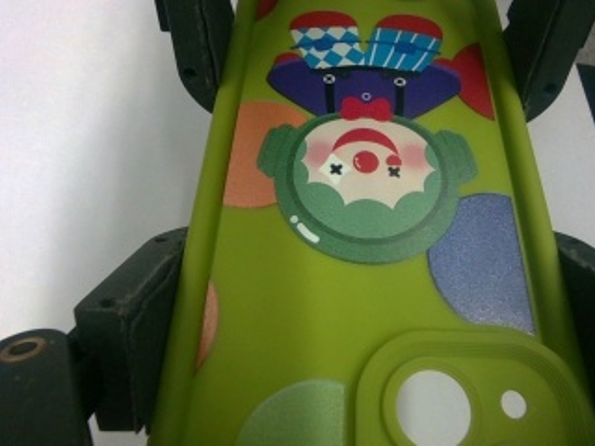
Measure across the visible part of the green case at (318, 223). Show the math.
Physical size ≈ 6.8 cm
Opposite edges: (192, 223), (549, 223)
Size in pixels = 549 - 192 = 357 px
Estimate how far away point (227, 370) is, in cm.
6.8
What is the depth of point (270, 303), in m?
0.072
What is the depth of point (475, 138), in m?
0.087
